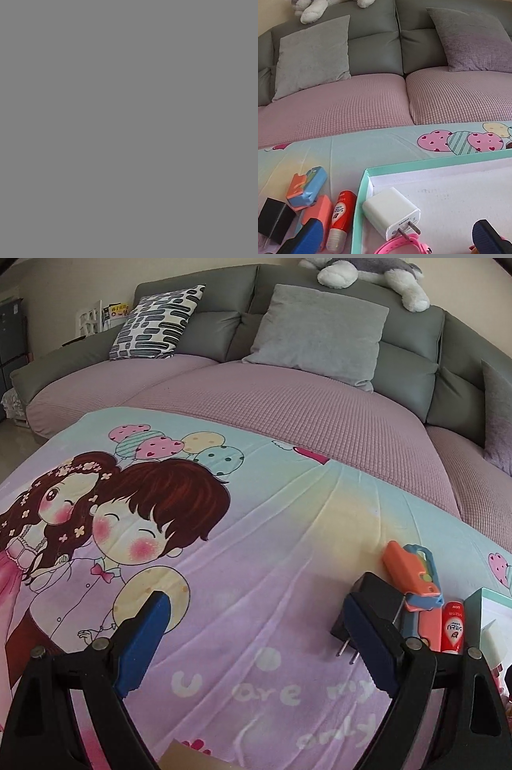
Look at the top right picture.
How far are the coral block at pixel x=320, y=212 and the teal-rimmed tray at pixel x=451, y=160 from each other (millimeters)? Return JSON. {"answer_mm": 166}
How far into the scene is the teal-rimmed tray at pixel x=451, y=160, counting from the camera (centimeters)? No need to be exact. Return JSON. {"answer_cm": 20}
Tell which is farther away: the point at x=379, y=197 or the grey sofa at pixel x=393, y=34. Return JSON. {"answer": "grey sofa at pixel x=393, y=34"}
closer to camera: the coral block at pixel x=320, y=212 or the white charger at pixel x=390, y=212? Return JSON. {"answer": "white charger"}
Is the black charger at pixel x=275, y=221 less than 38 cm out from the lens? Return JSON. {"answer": true}
